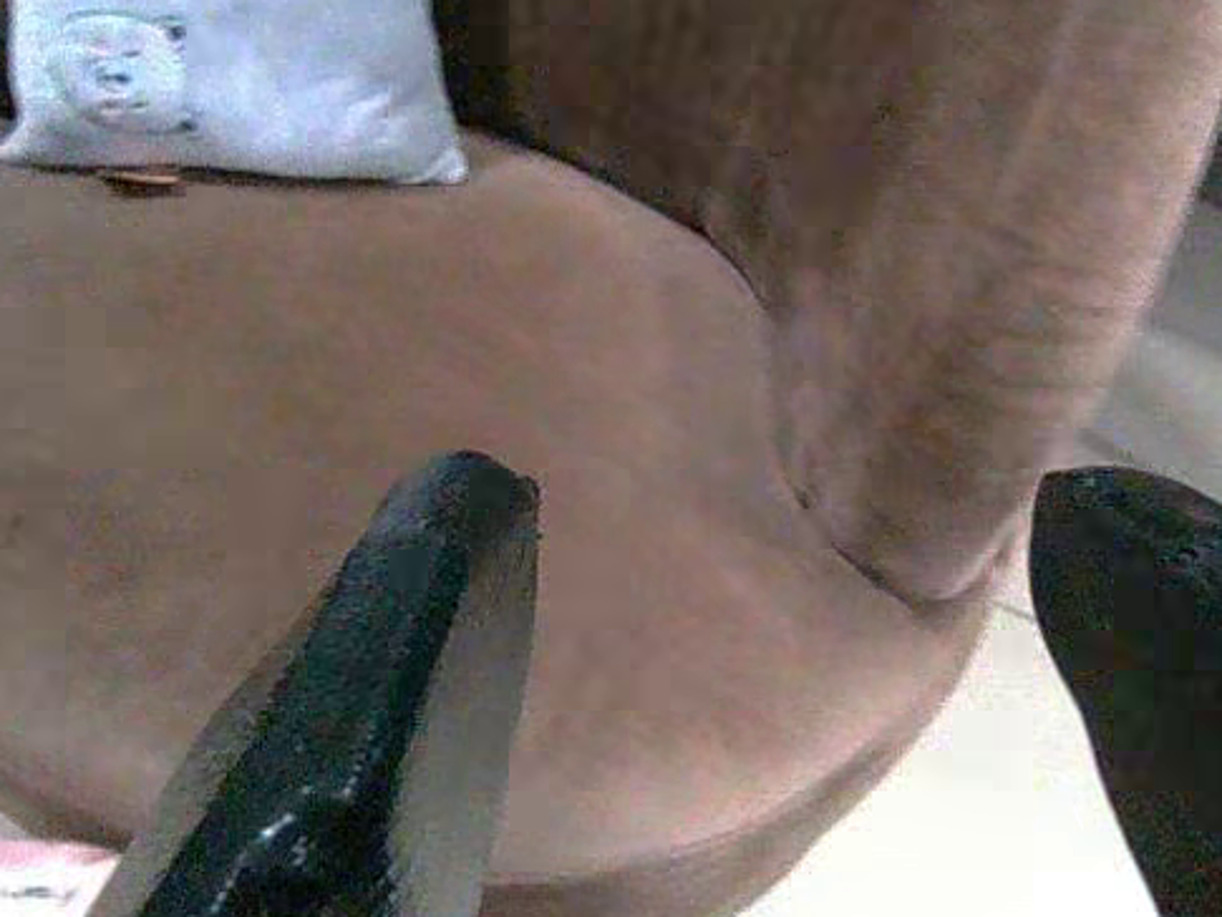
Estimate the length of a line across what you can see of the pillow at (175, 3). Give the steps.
True size ≈ 24.3 cm
Edges: (11, 3), (429, 3)
Size in the image = 429 − 11 = 418 px
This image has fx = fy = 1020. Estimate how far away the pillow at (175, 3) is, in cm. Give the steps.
Distance from the camera = focal length × true size ÷ size in the image = 1020 × 24.3 ÷ 418 = 59.3 cm
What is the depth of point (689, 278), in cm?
68.2
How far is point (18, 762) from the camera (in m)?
0.436
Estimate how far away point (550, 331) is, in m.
0.604
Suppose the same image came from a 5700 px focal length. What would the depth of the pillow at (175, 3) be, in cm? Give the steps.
Distance from the camera = focal length × true size ÷ size in the image = 5700 × 24.3 ÷ 418 = 331.4 cm
